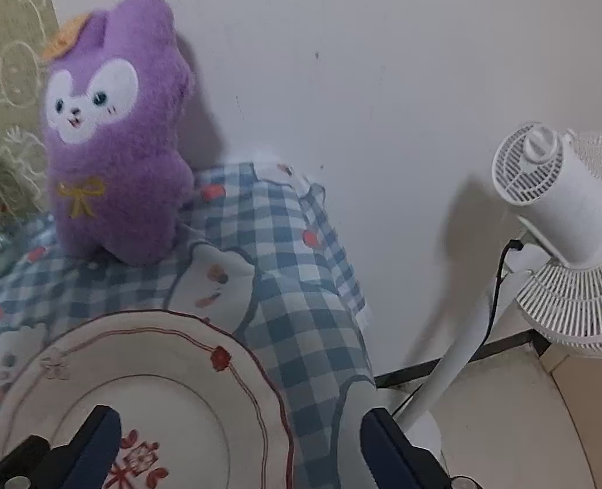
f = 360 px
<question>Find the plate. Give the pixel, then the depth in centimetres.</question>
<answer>(184, 411), 17 centimetres</answer>
